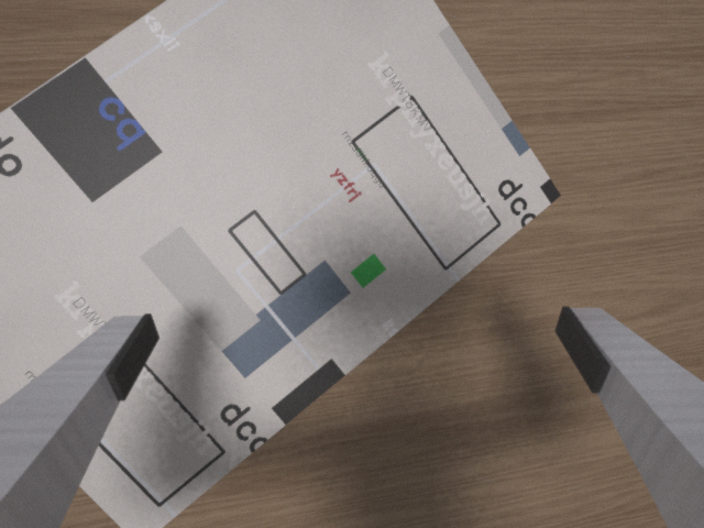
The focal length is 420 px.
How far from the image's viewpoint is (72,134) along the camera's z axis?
0.420 feet

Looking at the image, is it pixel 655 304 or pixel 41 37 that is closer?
pixel 41 37

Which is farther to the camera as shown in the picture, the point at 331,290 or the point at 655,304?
the point at 655,304

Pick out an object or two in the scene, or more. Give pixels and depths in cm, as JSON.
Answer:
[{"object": "book", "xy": [246, 217], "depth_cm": 13.8}]

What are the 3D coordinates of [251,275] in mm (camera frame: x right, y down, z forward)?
(-33, 4, 140)

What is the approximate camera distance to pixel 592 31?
0.185m

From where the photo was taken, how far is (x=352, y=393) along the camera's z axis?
17.5 cm

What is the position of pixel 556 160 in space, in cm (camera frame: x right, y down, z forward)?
(9.0, -4.6, 18.6)

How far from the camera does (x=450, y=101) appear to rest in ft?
0.486

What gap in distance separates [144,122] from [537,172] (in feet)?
0.443

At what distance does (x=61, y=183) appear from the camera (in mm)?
128

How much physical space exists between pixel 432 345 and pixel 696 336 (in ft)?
0.439

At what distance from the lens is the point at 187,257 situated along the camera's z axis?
13.6 cm

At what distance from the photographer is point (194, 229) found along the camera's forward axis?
13.6 cm

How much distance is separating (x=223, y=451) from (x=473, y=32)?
187mm

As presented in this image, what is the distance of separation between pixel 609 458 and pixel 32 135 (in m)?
0.263

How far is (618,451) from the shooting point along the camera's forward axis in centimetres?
20.0

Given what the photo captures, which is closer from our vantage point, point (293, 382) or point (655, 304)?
point (293, 382)
